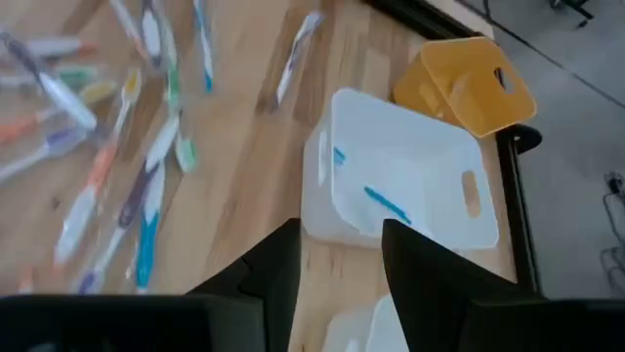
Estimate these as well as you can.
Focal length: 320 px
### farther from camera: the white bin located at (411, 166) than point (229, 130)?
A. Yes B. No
A.

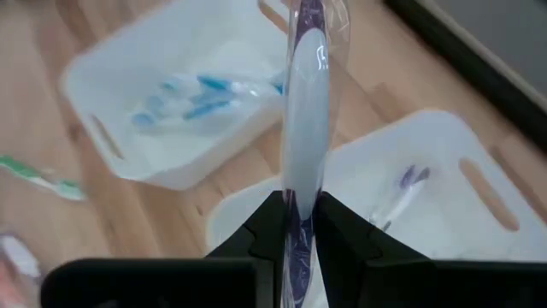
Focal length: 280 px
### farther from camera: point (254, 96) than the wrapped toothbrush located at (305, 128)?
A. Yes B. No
A.

